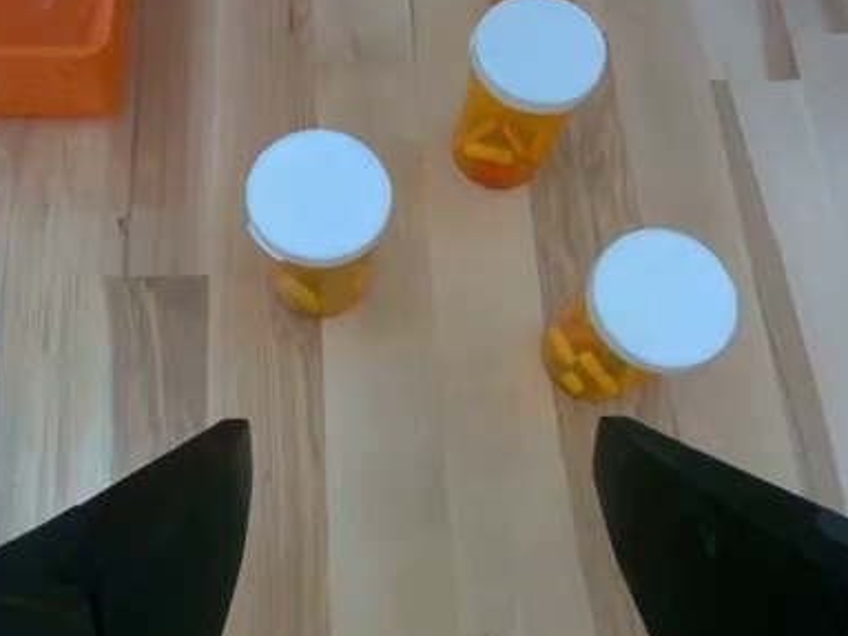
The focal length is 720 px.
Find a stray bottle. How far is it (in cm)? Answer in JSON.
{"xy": [534, 43], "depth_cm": 24.2}
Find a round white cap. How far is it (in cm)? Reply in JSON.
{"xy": [663, 300], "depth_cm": 21.5}
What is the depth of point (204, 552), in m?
0.085
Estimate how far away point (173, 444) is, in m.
0.260
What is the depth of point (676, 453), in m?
0.090
